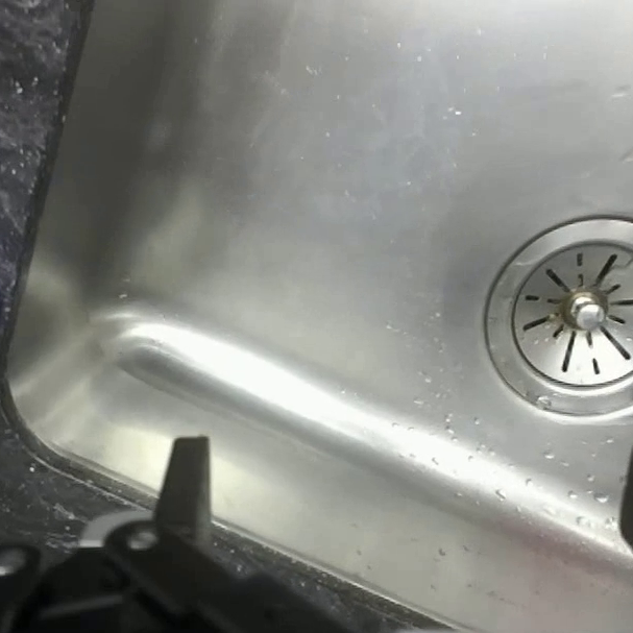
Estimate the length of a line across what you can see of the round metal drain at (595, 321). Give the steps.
True span ~ 11.0 cm
Edges: (595, 219), (595, 413)
Apparent span = 413 - 219 = 194 px
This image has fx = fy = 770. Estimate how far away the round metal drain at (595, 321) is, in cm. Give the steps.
Distance from the camera = focal length * true span / apparent span = 770 * 11.0 / 194 = 43.7 cm
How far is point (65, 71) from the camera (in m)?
0.267
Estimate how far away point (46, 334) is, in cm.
37.9
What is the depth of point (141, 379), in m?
0.433
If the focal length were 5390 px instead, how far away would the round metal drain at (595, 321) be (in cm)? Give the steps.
Distance from the camera = focal length * true span / apparent span = 5390 * 11.0 / 194 = 305.6 cm
